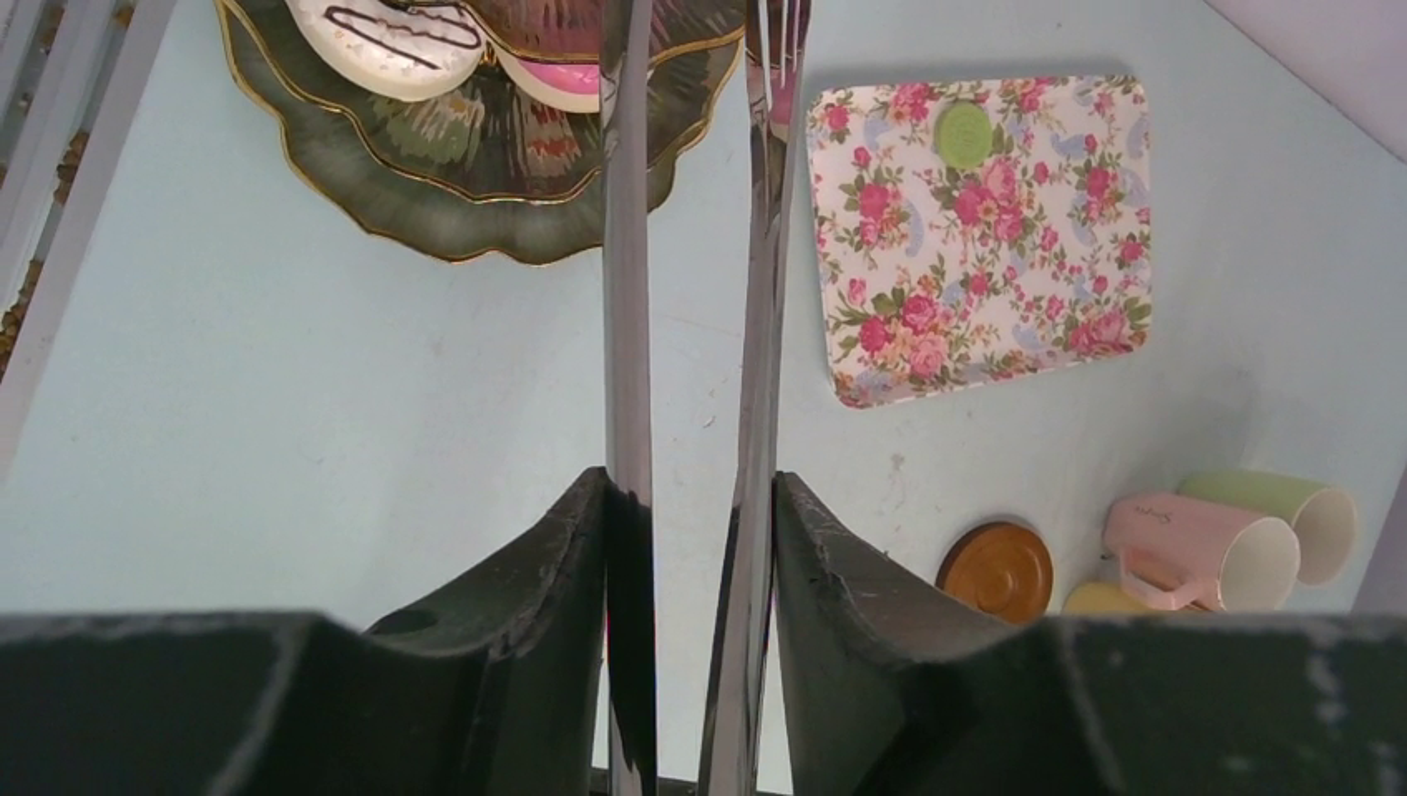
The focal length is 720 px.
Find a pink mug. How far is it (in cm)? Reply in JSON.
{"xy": [1208, 554], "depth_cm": 51.1}
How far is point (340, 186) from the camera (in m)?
0.360
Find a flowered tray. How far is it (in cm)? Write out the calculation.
Position in the image: (984, 261)
Endpoints: (974, 82), (1000, 379)
Apparent span = sqrt((1000 - 974)^2 + (379 - 82)^2) = 298 px
Real span: about 21.7 cm
Distance = focal length * real span / apparent span = 720 * 21.7 / 298 = 52.4 cm
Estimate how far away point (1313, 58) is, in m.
0.593
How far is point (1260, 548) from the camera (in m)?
0.538
